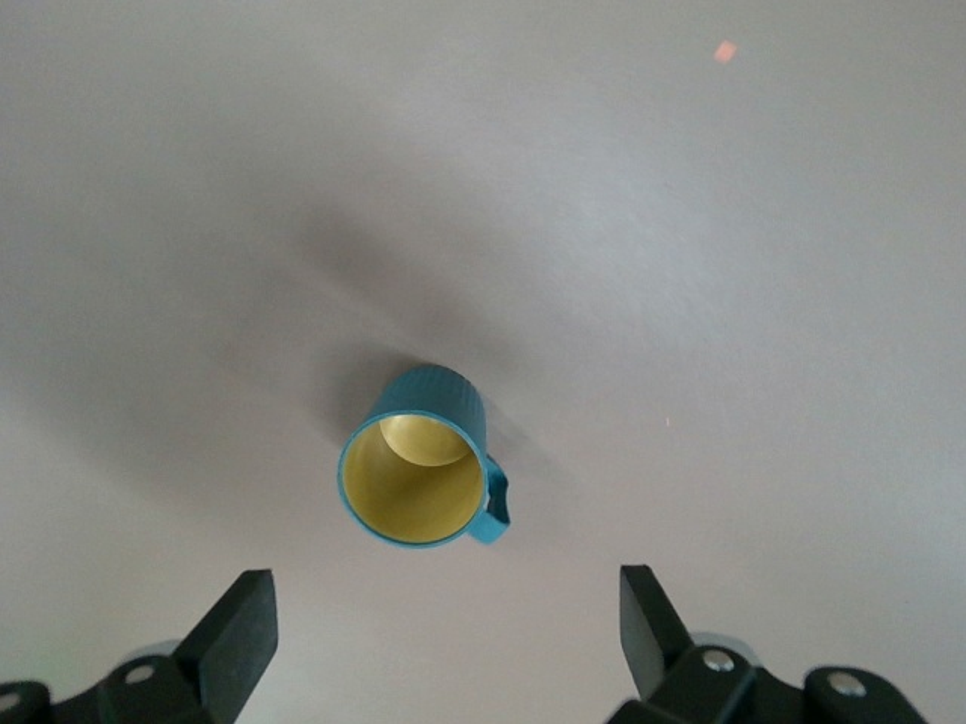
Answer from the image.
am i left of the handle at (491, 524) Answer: Yes
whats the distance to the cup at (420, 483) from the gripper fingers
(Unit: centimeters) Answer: About 22 centimetres
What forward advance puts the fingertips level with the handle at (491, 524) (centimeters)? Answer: About 16 centimetres
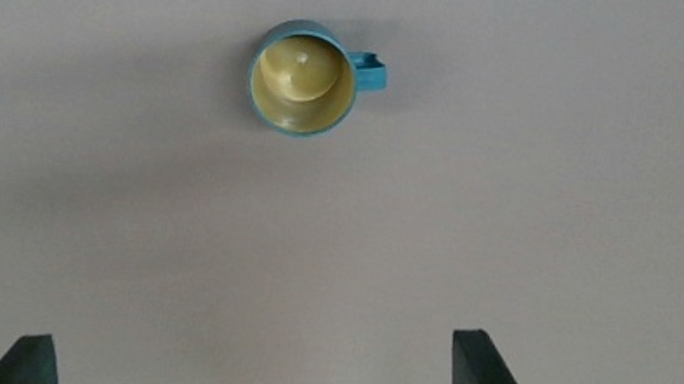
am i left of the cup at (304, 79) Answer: Yes
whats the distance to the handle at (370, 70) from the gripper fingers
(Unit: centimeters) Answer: About 37 centimetres
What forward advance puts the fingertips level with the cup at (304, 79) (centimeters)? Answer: About 43 centimetres
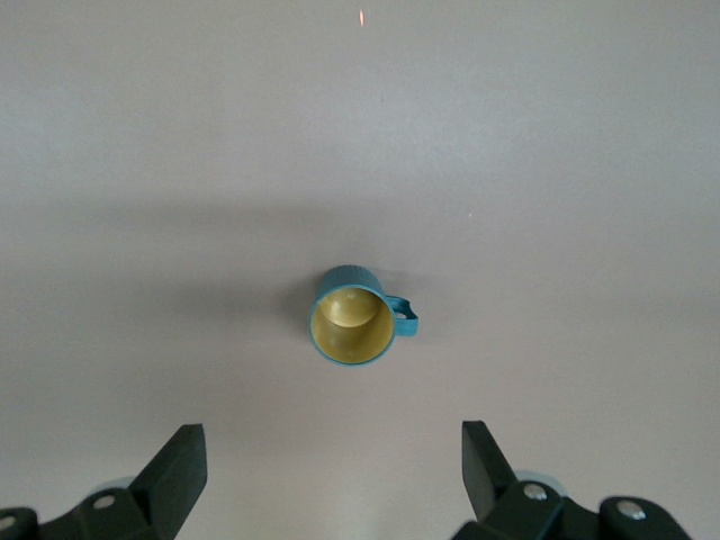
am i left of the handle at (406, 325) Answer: Yes
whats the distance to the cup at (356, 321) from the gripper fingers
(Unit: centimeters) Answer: About 33 centimetres
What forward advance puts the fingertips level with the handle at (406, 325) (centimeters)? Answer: About 26 centimetres
